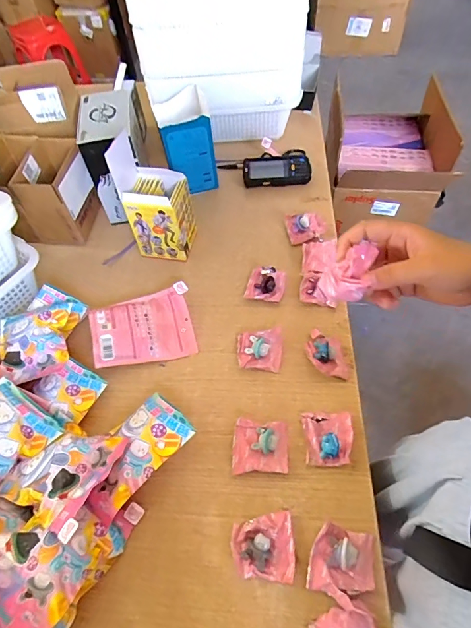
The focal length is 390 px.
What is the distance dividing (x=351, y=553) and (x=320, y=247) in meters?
0.498

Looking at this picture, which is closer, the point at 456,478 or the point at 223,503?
the point at 456,478

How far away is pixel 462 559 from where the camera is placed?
309 millimetres

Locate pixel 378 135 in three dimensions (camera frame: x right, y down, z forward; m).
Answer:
(0.483, -0.603, 1.306)

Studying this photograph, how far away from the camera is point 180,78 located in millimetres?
833

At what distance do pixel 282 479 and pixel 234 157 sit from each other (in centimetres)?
76.6

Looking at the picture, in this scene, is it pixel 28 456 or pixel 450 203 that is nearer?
pixel 28 456

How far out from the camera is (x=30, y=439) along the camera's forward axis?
0.522m

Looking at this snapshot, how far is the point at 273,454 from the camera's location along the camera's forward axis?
0.544 m

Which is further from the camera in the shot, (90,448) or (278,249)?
(278,249)

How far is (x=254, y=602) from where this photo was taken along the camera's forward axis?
46.0cm

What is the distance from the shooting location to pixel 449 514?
364mm

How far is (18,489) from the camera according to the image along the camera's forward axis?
1.602ft

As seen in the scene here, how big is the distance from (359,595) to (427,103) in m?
1.322

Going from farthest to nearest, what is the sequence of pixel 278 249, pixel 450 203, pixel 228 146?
pixel 450 203, pixel 228 146, pixel 278 249

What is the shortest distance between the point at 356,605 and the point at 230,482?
20.1cm

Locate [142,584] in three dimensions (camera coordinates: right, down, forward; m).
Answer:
(-0.114, 0.333, 0.476)

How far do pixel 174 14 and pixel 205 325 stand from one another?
62.1cm

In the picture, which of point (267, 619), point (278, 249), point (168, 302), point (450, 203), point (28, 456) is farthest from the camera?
point (450, 203)

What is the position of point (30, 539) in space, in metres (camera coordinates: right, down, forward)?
(-0.229, 0.252, 0.431)

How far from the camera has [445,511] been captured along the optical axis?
0.370m

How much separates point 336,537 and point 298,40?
916mm

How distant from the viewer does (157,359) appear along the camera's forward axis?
2.123ft
